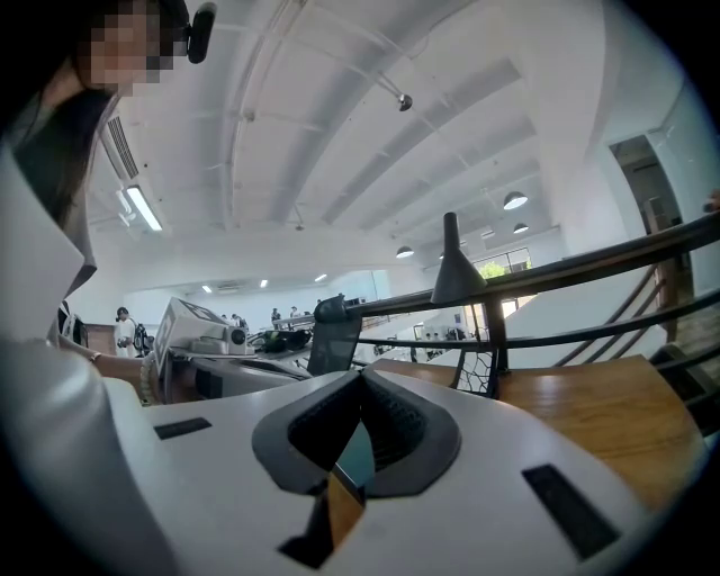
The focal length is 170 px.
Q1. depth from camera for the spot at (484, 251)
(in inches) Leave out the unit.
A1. 189.1

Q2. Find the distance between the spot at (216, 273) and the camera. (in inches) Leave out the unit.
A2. 128.5

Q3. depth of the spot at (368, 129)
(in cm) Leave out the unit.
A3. 218.3

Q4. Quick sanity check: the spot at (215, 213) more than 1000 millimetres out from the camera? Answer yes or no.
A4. Yes

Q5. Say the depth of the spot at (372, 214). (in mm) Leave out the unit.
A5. 4475

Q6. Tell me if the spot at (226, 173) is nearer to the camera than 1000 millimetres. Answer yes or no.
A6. No

